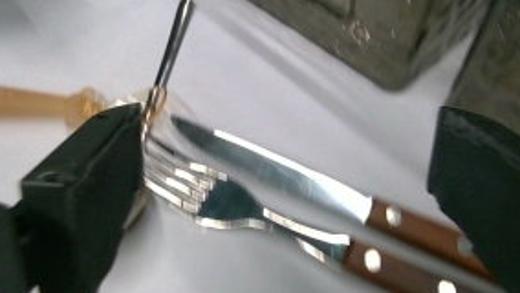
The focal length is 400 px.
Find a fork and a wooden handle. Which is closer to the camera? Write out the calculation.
Fork: pixel (213, 200), depth ≈ 18.0 cm
Wooden handle: pixel (420, 231), depth ≈ 15.3 cm
Comparison: 15.3 < 18.0
Closer to the camera: wooden handle
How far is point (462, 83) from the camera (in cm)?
16.9
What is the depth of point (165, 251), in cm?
17.0
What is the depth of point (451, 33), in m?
0.206
